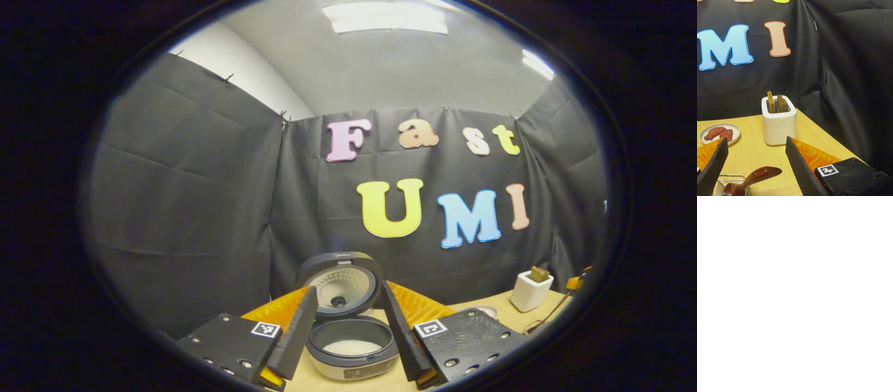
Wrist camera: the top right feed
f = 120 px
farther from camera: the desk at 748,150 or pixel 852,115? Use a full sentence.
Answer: Between the desk at 748,150 and pixel 852,115, the greater distance from the camera belongs to pixel 852,115.
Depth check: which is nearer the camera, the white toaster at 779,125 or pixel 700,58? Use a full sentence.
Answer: The white toaster at 779,125 and pixel 700,58 differ in depth, and the closer of them is the white toaster at 779,125.
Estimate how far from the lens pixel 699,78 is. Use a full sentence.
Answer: Pixel 699,78 appears at a camera distance of 22.3 inches.
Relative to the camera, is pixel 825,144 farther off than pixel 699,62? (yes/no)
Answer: no
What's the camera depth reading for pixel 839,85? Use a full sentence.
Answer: Along the camera's viewing axis, pixel 839,85 is 31.5 inches out.
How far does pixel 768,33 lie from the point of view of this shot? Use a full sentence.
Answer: Measured from the camera, pixel 768,33 is 28.4 inches away.
